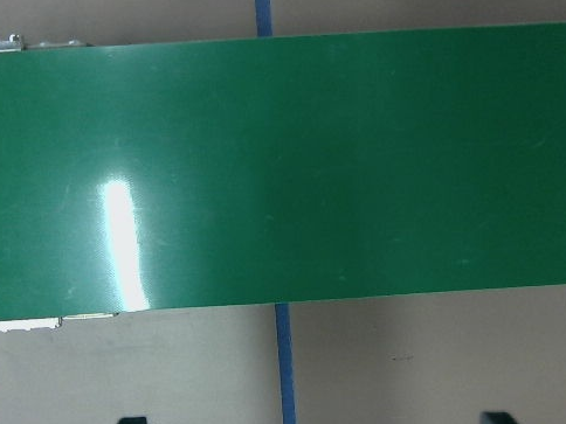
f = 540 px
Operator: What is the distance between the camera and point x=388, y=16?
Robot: 14.3 inches
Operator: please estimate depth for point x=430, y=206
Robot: 12.5 inches
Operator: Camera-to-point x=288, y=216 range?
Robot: 12.4 inches
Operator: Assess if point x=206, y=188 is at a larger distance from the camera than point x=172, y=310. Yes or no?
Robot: no
